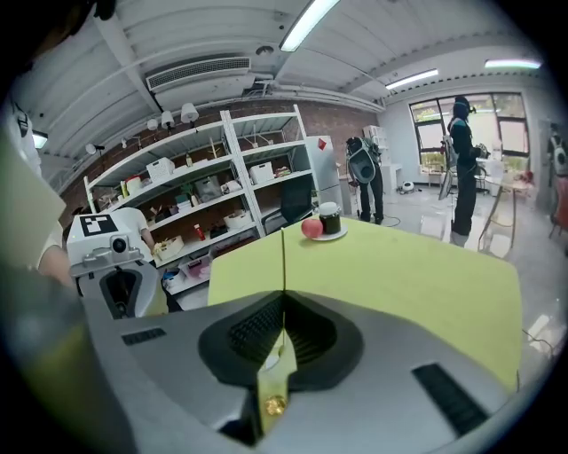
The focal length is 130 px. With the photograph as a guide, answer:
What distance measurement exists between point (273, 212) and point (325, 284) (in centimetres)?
143.3

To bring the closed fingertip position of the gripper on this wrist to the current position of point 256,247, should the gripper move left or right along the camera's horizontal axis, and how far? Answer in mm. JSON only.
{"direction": "left", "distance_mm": 109}

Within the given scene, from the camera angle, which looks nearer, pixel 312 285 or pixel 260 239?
pixel 312 285

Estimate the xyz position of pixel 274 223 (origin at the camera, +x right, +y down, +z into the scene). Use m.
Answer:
(-0.135, -0.017, 1.841)

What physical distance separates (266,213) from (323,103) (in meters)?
2.855

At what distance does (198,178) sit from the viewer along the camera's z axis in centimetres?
169.6

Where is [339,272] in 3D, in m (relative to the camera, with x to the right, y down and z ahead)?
(0.133, 0.115, 0.299)

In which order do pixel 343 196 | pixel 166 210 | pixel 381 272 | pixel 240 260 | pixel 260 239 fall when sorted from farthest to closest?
pixel 343 196
pixel 166 210
pixel 260 239
pixel 240 260
pixel 381 272

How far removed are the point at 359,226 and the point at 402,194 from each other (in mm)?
3414

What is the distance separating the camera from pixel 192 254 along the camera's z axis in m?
1.604

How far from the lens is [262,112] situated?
1.886 metres

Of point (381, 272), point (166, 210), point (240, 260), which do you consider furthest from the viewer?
point (166, 210)

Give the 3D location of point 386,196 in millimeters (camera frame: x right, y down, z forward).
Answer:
(2495, -703, 2766)

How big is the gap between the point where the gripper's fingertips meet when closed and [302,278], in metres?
0.233

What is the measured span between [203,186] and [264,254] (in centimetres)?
127.7

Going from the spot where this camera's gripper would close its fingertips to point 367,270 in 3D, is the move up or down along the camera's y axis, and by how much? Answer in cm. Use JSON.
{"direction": "down", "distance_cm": 5.4}

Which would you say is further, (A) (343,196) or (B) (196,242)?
(A) (343,196)

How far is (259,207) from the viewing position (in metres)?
2.168

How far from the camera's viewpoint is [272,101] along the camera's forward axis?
1.903 meters

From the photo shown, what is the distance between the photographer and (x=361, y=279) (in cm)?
25.8

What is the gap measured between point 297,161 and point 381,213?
157.7cm

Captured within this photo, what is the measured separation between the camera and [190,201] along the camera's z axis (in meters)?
1.372

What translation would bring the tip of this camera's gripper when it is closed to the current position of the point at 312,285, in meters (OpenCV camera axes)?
(0.072, 0.087, 0.181)

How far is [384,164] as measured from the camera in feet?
9.402

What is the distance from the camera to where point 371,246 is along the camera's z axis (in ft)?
1.120

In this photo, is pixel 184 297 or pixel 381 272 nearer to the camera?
pixel 381 272

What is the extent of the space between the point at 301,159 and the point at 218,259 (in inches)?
75.24
